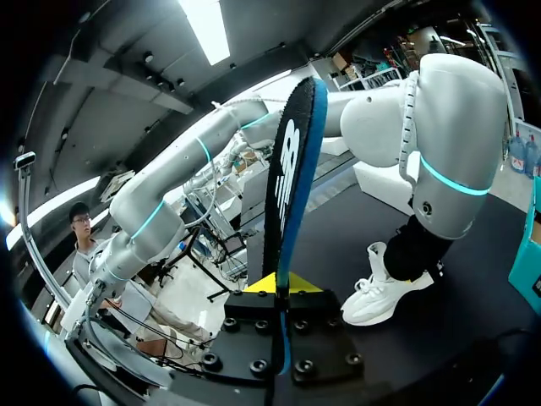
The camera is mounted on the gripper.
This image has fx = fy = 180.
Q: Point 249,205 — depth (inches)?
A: 62.1 in
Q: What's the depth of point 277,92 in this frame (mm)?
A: 4038 mm
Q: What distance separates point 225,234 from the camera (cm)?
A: 215.7 cm
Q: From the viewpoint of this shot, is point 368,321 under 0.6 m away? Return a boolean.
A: true
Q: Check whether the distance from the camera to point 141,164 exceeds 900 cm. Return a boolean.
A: false
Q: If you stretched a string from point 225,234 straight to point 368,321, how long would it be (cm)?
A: 207.6 cm
